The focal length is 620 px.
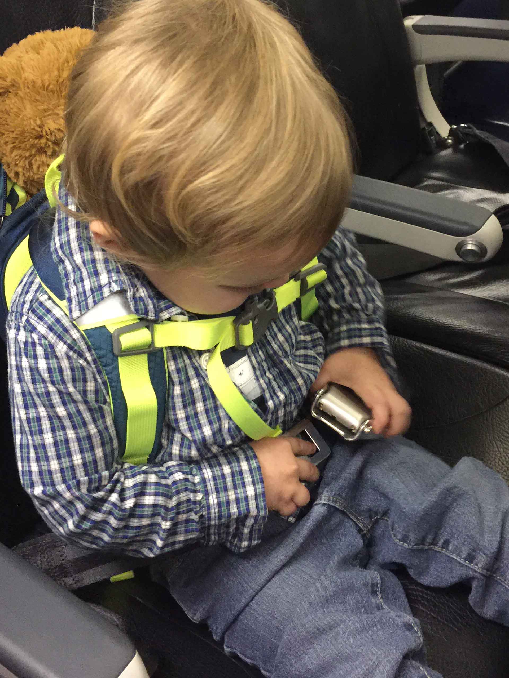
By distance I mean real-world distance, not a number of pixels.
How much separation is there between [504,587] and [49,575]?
0.47m

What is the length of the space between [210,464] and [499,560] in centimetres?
32

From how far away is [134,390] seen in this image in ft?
1.90

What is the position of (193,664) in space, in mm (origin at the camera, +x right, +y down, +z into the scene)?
(-64, 342, 656)

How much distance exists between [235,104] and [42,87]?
257mm

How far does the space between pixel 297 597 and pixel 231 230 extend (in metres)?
0.39

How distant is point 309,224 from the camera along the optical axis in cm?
50

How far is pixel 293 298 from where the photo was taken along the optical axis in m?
0.71

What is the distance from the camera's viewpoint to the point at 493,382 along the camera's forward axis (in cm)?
87

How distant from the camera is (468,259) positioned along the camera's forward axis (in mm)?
835

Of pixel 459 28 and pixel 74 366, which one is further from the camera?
pixel 459 28

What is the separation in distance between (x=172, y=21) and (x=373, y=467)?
52 cm

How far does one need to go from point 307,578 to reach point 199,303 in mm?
313

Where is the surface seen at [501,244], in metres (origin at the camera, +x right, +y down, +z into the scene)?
(0.36, -0.14, 0.92)

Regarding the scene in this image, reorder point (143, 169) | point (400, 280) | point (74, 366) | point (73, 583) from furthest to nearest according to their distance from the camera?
point (400, 280) → point (73, 583) → point (74, 366) → point (143, 169)

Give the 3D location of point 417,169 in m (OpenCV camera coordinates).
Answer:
(0.33, -0.35, 1.28)

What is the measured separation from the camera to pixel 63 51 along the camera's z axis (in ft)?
2.01

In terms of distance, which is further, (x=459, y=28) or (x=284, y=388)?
(x=459, y=28)

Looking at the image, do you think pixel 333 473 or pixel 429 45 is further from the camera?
pixel 429 45

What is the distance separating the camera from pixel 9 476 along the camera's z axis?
0.72 m

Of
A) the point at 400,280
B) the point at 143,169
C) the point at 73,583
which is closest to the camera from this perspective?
the point at 143,169

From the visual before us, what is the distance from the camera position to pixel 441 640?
645 millimetres

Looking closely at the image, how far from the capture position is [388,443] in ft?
2.56
